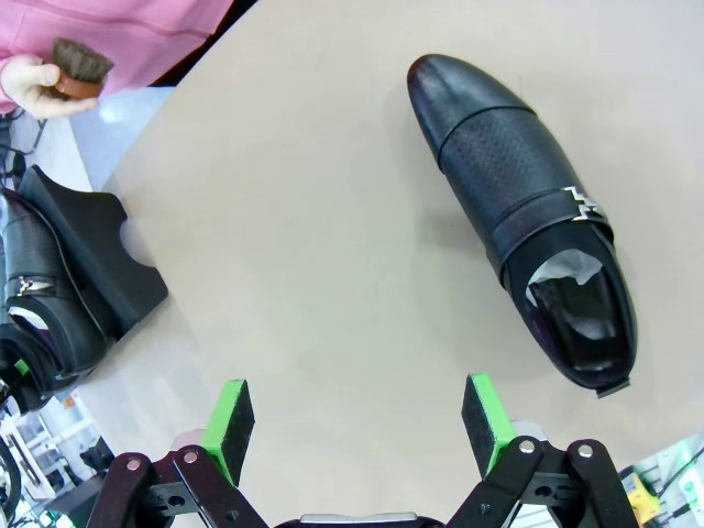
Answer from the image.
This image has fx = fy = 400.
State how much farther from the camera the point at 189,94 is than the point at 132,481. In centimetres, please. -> 31.2 cm
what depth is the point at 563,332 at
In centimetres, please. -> 22.9 cm
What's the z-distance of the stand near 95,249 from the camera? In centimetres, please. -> 40.0 cm
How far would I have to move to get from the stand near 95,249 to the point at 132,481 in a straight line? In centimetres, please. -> 41.5 cm
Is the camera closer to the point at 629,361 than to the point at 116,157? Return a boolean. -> True
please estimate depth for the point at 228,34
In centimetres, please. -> 35.4 cm
